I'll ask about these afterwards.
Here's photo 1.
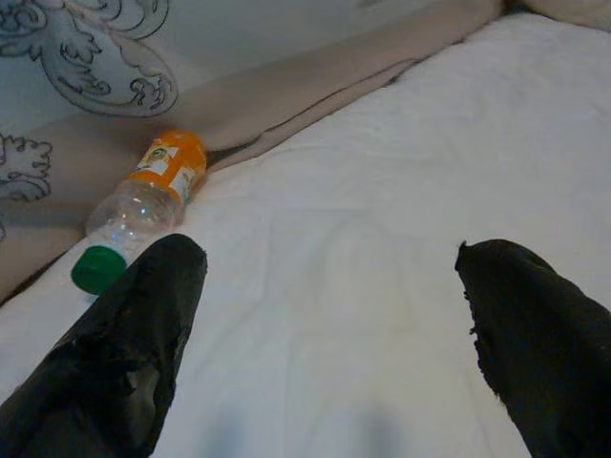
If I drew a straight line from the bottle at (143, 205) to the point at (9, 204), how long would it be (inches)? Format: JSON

{"estimate_in": 3.9}

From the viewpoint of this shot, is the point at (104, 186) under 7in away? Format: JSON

{"estimate": false}

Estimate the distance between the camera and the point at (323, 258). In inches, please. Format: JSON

{"estimate_in": 11.5}

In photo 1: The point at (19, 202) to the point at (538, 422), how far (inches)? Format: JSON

{"estimate_in": 13.4}

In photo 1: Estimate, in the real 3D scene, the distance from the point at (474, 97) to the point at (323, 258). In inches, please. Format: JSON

{"estimate_in": 12.8}

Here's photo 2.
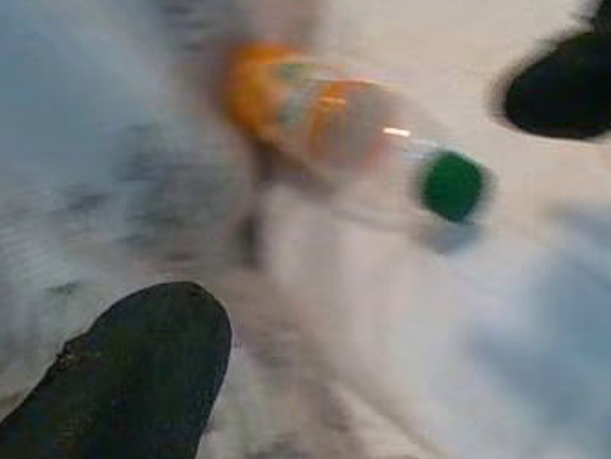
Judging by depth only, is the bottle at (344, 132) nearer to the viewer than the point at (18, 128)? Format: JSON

{"estimate": false}

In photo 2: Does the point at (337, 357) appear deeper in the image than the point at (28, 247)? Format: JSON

{"estimate": true}

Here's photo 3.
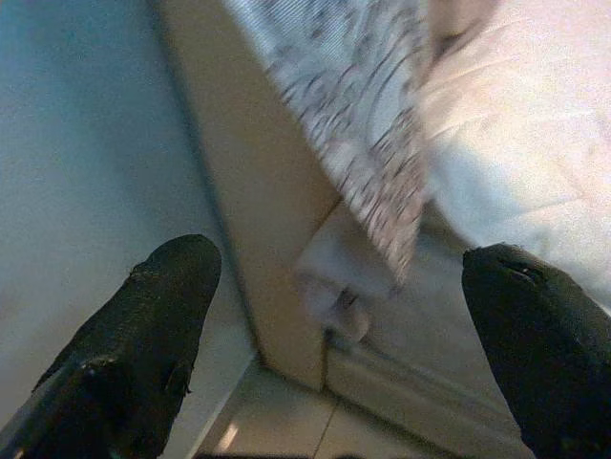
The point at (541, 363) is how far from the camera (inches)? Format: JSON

{"estimate_in": 2.8}

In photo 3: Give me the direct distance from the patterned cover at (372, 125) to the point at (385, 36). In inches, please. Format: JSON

{"estimate_in": 1.7}

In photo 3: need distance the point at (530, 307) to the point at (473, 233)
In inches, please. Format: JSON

{"estimate_in": 10.1}

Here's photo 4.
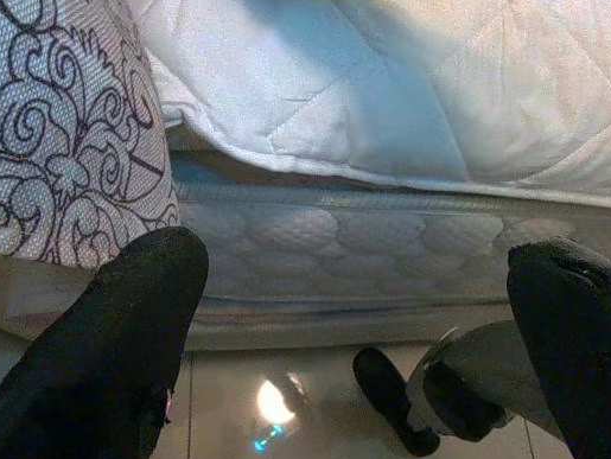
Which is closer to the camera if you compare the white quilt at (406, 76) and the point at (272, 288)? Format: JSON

{"estimate": "white quilt at (406, 76)"}

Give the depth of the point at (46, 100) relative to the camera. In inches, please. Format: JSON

{"estimate_in": 5.7}

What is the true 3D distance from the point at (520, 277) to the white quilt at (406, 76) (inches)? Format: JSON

{"estimate_in": 8.6}

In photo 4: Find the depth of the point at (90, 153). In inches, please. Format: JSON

{"estimate_in": 6.6}

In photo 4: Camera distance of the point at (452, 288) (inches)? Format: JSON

{"estimate_in": 18.7}

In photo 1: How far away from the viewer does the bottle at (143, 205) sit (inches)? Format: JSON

{"estimate_in": 11.1}

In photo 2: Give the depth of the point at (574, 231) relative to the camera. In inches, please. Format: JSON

{"estimate_in": 13.4}

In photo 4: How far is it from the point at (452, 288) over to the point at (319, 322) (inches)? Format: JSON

{"estimate_in": 6.2}

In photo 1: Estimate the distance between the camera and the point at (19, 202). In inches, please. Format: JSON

{"estimate_in": 11.3}

